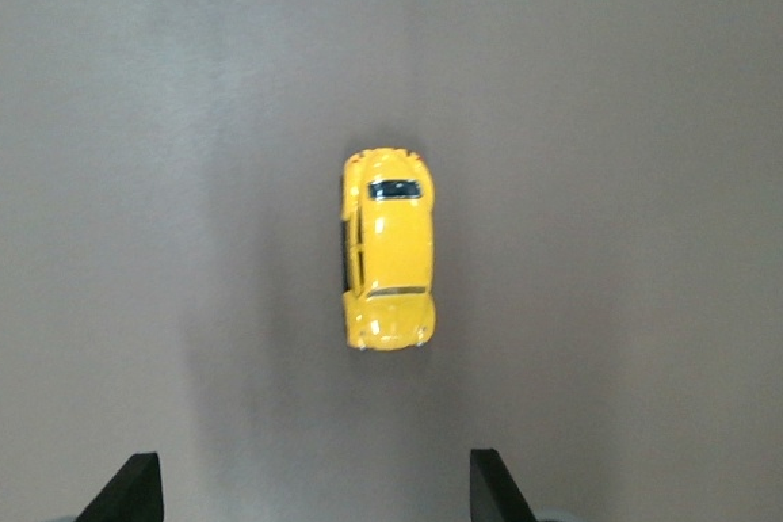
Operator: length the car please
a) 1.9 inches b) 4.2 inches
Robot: b
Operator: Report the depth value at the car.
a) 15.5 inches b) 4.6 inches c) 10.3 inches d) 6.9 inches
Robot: c
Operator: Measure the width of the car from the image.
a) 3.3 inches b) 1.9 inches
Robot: b
